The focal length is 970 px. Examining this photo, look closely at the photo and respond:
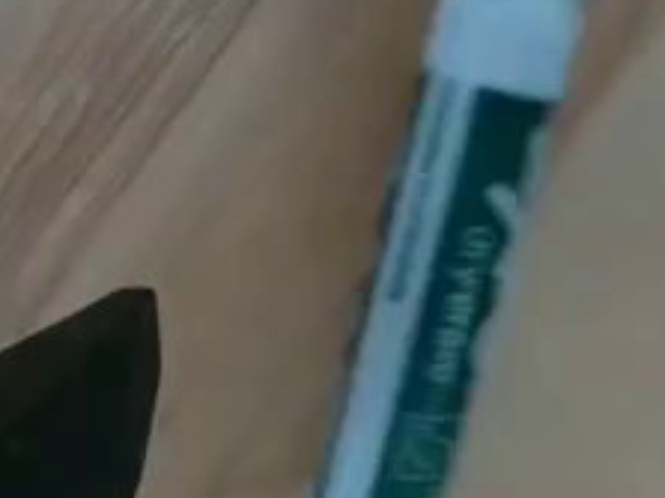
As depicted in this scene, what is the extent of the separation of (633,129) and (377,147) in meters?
0.03

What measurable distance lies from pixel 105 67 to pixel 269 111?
0.069ft

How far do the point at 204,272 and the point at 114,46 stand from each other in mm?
32

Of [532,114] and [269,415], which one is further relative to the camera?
[269,415]

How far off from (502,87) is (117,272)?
0.06 metres

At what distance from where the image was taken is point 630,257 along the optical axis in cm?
12.9

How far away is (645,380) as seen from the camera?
13.5 cm

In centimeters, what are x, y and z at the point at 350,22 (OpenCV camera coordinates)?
(0.2, -2.8, 11.9)

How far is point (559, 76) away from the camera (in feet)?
0.35

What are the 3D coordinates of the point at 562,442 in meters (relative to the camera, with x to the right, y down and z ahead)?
(0.033, 0.027, 0.138)

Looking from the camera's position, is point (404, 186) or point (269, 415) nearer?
point (404, 186)

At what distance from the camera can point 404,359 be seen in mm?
116

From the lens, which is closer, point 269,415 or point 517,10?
point 517,10

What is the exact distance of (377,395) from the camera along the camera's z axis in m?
0.12

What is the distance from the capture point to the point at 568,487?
0.461 feet

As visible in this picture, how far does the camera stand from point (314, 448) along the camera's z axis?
0.454ft

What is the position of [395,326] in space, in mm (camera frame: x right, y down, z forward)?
(8, 9, 116)

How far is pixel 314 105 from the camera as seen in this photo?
12.3cm

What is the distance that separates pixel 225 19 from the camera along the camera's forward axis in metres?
0.12
